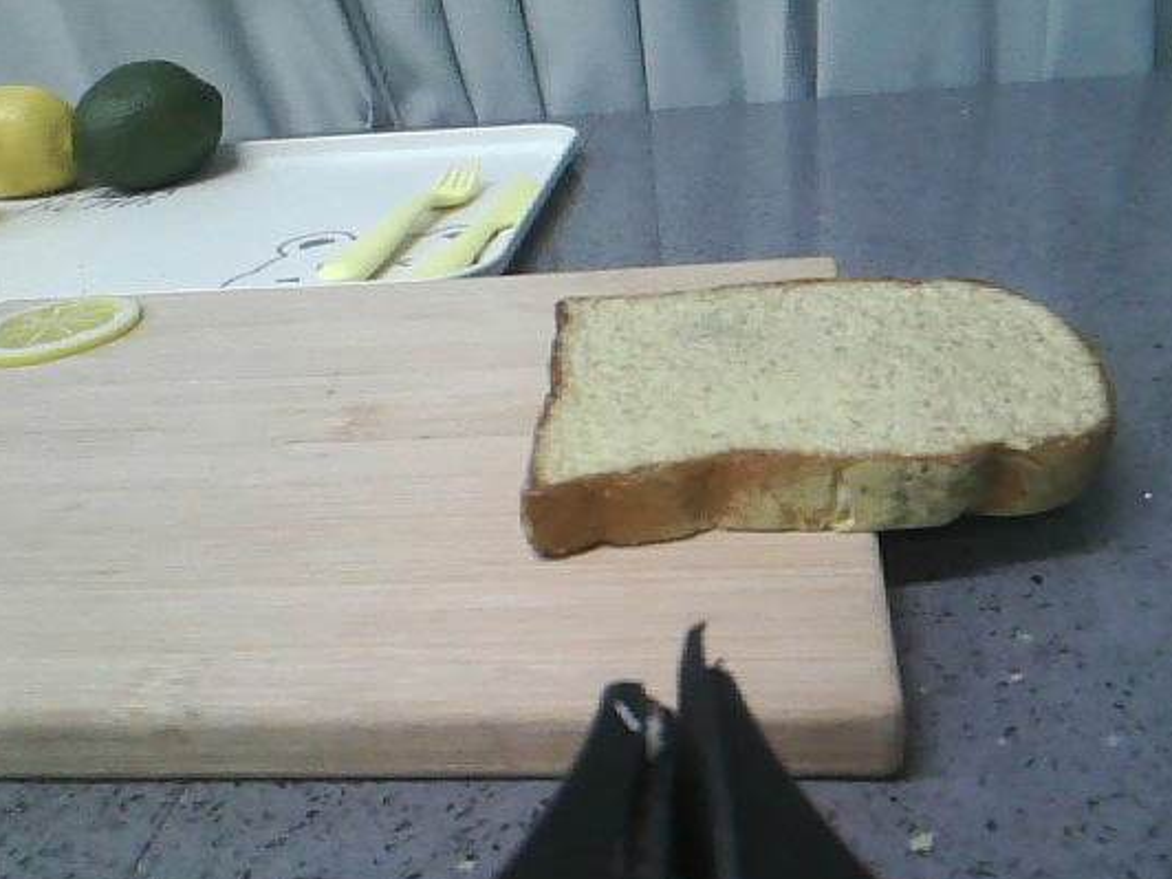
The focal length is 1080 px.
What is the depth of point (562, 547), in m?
0.246
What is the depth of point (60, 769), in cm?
21.9
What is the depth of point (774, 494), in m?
0.246
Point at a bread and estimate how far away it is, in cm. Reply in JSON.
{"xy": [814, 413], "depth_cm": 26.1}
